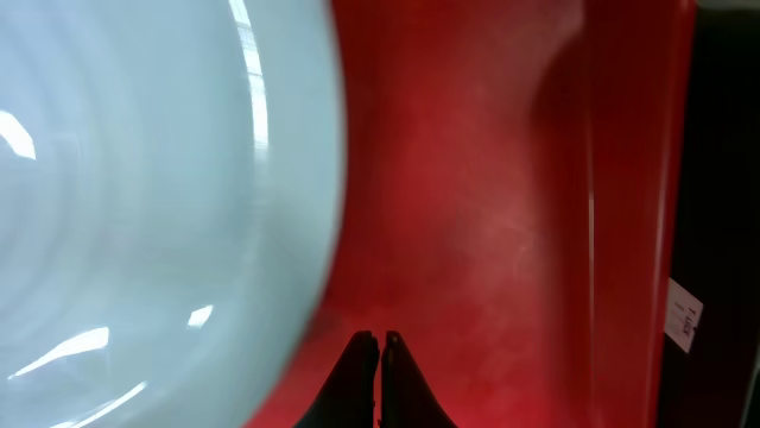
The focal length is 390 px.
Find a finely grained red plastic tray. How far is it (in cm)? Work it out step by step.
Position in the image: (476, 203)
Edge pixels: (347, 202), (671, 233)
Size in pixels = √((671 - 347)² + (233 - 202)²) = 325 px
Real size ≈ 8.6 cm
Depth = focal length × real size / size in pixels = 390 × 8.6 / 325 = 10.3 cm
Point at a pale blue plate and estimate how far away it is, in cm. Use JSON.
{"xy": [141, 203], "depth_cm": 9.1}
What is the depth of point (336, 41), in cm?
8.5
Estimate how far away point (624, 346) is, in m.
0.120
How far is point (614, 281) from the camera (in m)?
0.114
